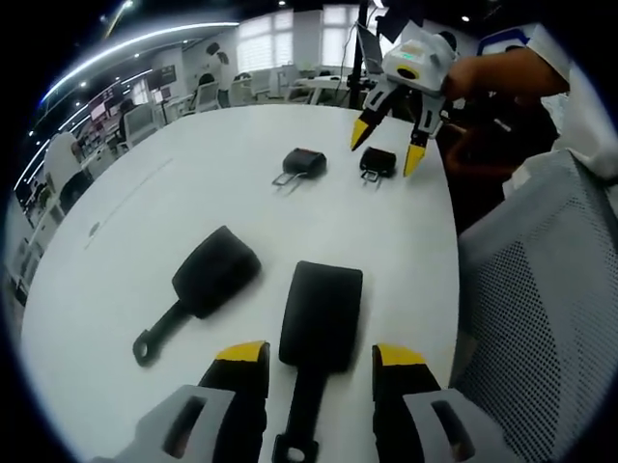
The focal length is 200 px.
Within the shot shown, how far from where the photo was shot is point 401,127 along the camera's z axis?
44.2cm

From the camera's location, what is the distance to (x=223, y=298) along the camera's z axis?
15.4 centimetres

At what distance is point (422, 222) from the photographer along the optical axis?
0.219 metres

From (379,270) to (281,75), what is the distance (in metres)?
3.533

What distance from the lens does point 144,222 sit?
21.7 centimetres

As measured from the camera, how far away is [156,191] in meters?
0.263

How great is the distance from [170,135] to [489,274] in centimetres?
82.2

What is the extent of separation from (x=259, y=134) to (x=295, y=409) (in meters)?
0.452

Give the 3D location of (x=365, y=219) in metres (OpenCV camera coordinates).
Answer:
(0.053, -0.028, 0.218)

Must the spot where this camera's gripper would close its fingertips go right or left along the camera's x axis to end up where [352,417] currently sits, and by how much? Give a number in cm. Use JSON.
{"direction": "right", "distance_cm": 2.1}

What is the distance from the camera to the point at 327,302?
13.1 cm

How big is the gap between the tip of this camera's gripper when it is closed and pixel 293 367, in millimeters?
37

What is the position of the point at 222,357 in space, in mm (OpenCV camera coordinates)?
(-45, 53, 79)

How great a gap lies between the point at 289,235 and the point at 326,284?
8.1 cm

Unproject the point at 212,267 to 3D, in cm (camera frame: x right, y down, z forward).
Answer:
(-8.4, 1.8, 14.9)

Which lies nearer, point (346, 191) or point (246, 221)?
point (246, 221)

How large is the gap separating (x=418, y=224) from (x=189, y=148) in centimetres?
47.9

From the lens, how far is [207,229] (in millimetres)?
207

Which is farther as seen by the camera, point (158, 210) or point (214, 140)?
point (214, 140)

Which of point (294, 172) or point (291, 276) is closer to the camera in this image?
point (291, 276)

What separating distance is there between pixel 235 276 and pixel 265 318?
0.139 feet

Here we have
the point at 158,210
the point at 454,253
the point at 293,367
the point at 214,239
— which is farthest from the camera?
the point at 158,210

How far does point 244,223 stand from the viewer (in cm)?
21.2

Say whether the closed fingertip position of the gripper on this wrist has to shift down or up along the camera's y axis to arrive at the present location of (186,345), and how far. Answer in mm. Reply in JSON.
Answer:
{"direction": "down", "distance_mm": 23}

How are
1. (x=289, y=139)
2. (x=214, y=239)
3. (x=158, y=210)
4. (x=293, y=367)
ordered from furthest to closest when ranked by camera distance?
(x=289, y=139) → (x=158, y=210) → (x=214, y=239) → (x=293, y=367)

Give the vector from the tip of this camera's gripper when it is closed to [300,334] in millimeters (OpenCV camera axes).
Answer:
(-14, -3, 5)

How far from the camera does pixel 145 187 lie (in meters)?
0.275
